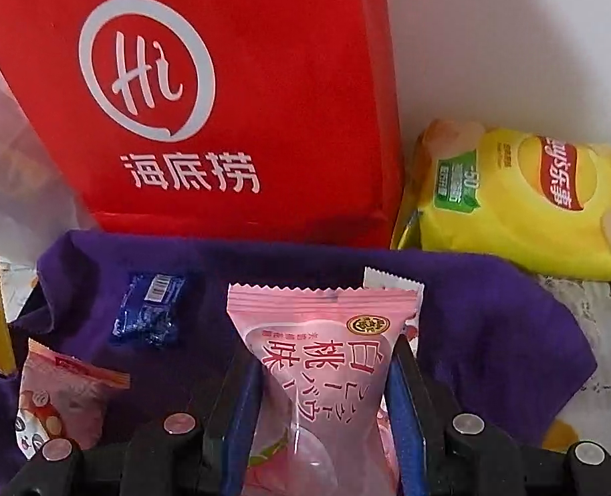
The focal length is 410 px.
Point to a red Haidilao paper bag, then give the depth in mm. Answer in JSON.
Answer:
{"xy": [209, 55], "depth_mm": 164}

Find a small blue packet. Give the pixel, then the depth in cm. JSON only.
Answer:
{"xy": [149, 309], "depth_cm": 25.8}

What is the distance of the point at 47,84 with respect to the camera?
196 millimetres

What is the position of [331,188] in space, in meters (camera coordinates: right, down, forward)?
(0.013, -0.030, 0.208)

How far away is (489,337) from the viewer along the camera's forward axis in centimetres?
19.5

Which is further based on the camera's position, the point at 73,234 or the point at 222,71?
the point at 73,234

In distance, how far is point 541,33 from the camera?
227 millimetres

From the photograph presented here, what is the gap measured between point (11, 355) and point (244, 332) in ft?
0.41

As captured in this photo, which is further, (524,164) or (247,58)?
(524,164)

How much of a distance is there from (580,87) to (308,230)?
0.24 m

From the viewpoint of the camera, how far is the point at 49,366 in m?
0.20

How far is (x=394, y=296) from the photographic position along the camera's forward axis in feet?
0.39

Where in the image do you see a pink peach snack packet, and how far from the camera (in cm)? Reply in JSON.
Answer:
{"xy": [323, 409], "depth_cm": 9.3}

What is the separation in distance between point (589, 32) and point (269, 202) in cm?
25.8

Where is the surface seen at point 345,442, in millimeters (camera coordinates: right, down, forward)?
(9, 48, 93)

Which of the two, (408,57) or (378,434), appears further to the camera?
(408,57)

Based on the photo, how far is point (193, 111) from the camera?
0.624 feet

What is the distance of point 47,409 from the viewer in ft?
0.61

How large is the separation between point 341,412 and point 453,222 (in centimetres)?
16.5

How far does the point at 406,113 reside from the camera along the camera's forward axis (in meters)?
0.30
